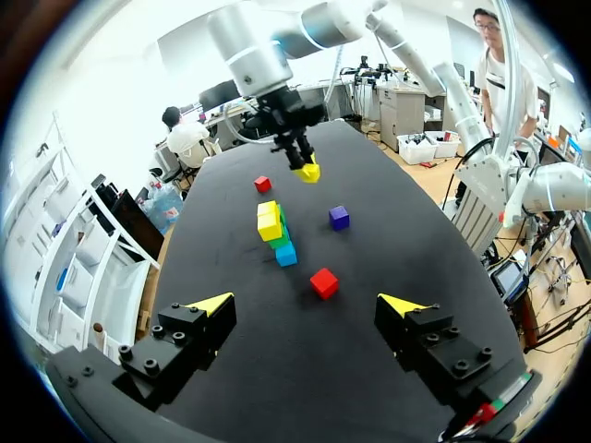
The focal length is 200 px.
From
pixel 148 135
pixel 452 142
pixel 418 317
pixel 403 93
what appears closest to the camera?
pixel 418 317

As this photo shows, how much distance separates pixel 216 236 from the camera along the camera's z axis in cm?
42.9

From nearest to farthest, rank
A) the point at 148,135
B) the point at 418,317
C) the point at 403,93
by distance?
the point at 418,317 → the point at 403,93 → the point at 148,135

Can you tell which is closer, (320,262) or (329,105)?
(320,262)

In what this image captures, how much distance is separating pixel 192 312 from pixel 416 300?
0.962ft

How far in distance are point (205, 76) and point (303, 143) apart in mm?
3187

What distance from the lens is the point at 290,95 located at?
0.274 m

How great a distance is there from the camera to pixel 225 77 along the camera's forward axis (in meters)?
2.183

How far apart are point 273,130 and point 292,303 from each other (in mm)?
292

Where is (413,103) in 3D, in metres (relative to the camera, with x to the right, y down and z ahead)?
(1.137, -1.279, 1.505)

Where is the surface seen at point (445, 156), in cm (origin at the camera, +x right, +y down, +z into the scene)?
(163.7, -80.7, 171.8)

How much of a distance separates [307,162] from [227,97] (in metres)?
2.882

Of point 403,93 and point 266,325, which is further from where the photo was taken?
point 403,93

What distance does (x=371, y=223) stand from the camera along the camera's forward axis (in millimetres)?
368

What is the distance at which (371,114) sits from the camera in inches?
88.28

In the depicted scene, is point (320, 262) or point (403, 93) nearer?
point (320, 262)

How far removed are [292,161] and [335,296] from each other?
0.822ft

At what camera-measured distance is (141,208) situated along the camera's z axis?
1.508 meters

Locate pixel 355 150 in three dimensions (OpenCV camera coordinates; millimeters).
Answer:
(162, -241, 578)

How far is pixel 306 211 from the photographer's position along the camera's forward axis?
1.399ft

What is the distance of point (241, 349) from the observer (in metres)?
0.246

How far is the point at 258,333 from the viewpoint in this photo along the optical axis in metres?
0.262

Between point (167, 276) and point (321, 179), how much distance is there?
0.465 metres
